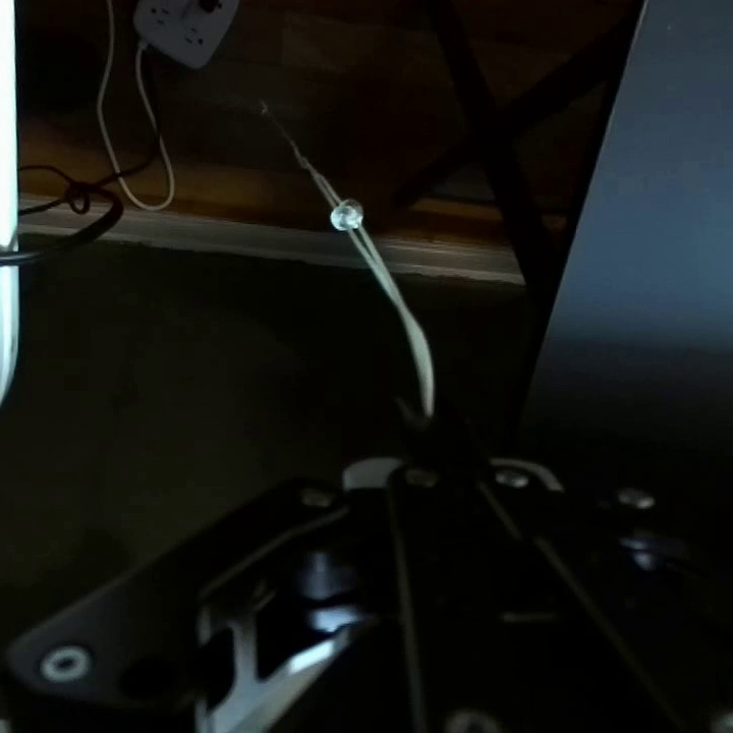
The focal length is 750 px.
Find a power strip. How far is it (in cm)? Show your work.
Position in the image: (178, 39)
Endpoints: (139, 34), (223, 34)
Size in the image = 223 - 139 = 84 px
Physical size ≈ 9.8 cm
Distance = focal length * physical size / size in the image = 750 * 9.8 / 84 = 87.5 cm
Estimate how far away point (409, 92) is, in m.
0.956
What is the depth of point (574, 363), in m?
0.389
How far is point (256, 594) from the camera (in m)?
0.104
